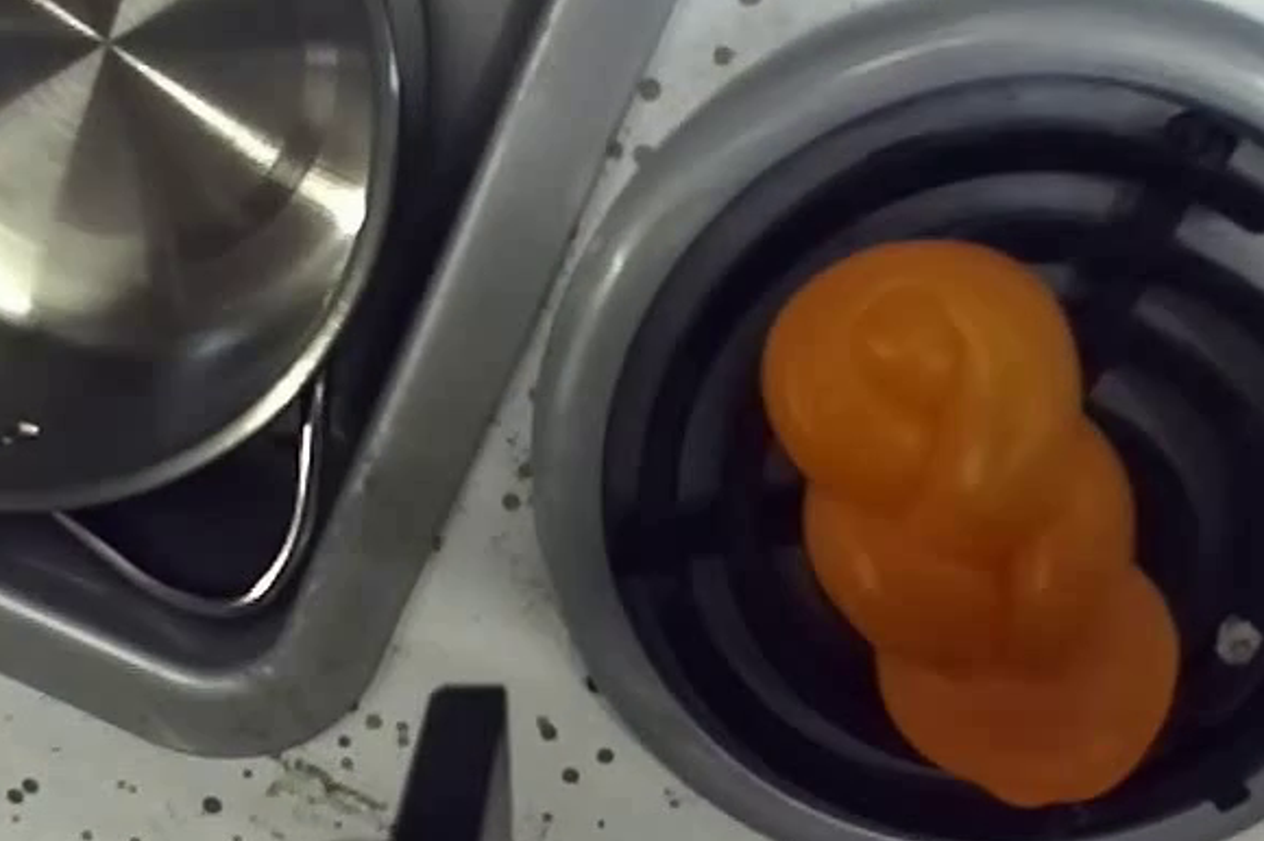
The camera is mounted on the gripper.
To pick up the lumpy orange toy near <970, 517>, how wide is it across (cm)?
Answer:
4.0 centimetres.
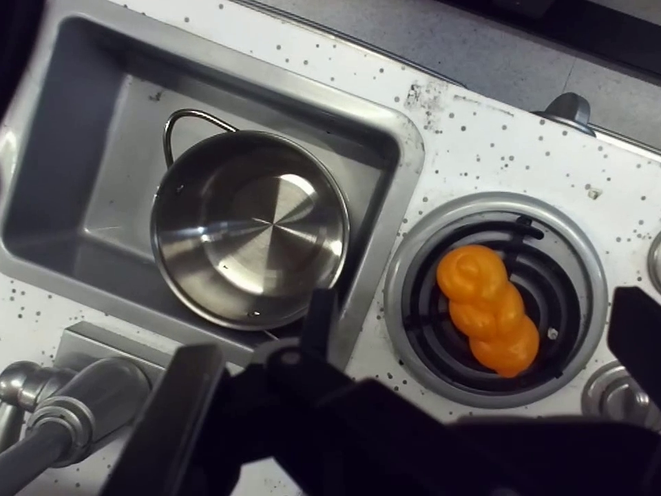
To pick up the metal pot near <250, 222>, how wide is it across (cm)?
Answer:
12.7 centimetres.
